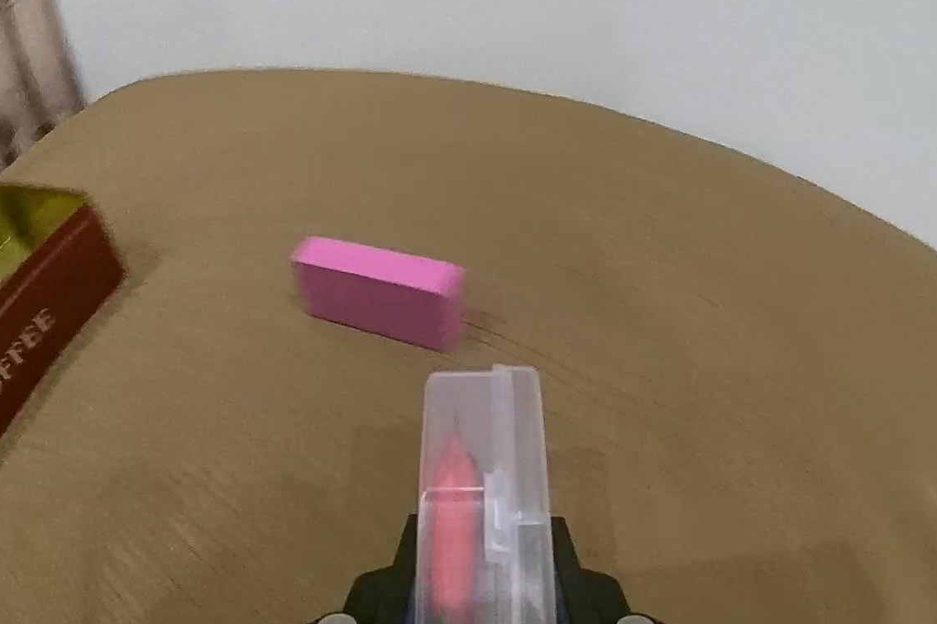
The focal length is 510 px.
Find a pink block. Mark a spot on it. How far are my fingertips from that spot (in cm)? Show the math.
Where the fingertips would meet: pixel (497, 516), depth ≈ 12.9 cm
Pink block: pixel (378, 303), depth ≈ 16.6 cm
Ahead = object depth − fingertip depth = 16.6 − 12.9 = 3.7 cm
Right of the fingertips ≈ -4.0 cm
Down from the fingertips ≈ -6.1 cm
Straight-line distance = √(ahead² + right² + down²) = √(3.7² + (-4.0)² + (-6.1)²) = 8.2 cm
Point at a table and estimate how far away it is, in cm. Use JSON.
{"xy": [783, 361], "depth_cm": 17.5}
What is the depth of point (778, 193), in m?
0.25
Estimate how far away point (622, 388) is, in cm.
16.7
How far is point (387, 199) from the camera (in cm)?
22.7
